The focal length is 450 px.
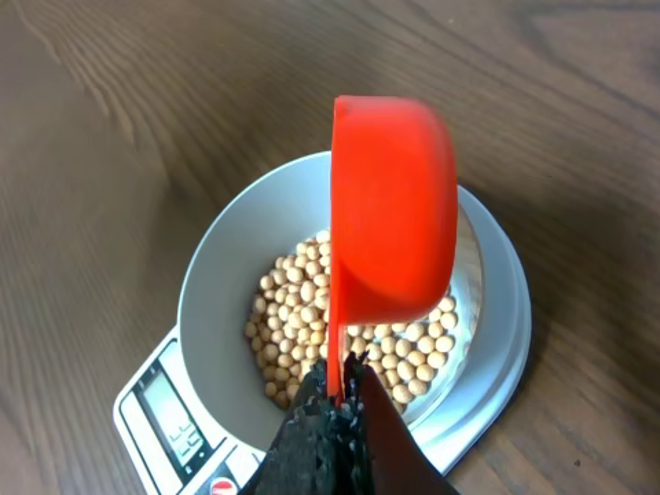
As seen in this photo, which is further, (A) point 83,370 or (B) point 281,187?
(A) point 83,370

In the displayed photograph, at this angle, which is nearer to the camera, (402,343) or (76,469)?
(402,343)

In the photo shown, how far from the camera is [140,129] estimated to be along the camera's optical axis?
0.392m

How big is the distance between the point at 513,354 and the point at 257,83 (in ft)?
0.936

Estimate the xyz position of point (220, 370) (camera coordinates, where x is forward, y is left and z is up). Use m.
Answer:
(0.181, 0.044, -0.050)

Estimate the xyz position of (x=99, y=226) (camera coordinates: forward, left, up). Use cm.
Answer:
(35.5, 18.5, 1.7)

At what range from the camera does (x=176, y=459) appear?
22.6 centimetres

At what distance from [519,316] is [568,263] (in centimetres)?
5.5

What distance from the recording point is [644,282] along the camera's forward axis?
20.1 centimetres

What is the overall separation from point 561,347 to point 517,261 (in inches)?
1.71

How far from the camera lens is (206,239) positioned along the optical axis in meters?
0.191

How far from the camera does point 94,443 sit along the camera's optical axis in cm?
26.8

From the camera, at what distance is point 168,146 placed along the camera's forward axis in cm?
36.7

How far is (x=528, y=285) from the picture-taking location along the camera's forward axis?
218 millimetres

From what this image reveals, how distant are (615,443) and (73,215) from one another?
1.308ft

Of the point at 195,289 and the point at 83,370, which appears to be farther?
the point at 83,370

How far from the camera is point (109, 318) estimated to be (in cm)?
30.8

